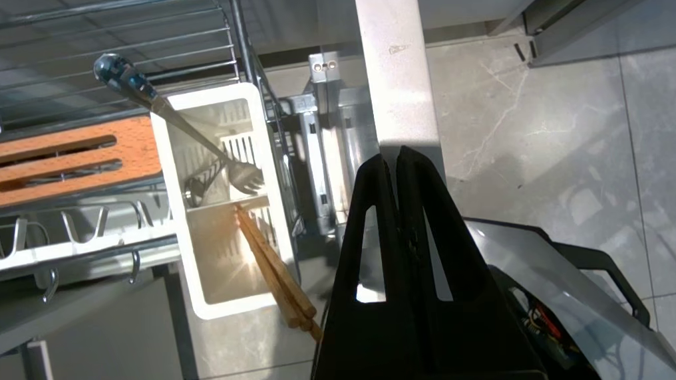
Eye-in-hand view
Query: What's the range from the camera to the spot at (497, 121)? Tell me briefly.
Result: About 887 millimeters.
Query: What's the z-distance of the spot at (517, 301) from the camera? Tell me briefly.
Result: 750 millimeters or so.
Query: Order the spot at (63, 373) and the spot at (464, 63) by distance to the camera: which is closest? Tell me briefly.
Result: The spot at (63, 373) is in front.
Query: How far back from the lens is the spot at (594, 31)? Tell me briefly.
Result: Around 696 millimeters.
Query: Along the viewing direction, how far away is the spot at (495, 48)? Tell me briefly.
Result: About 873 millimeters from the camera.
Query: What is the distance between the camera and the spot at (72, 367)? Tell me briefly.
Result: Approximately 515 millimeters.
Query: how far away is the spot at (495, 48) from the spot at (464, 63)
Tell me briefly.
Result: About 72 millimeters, straight-line.
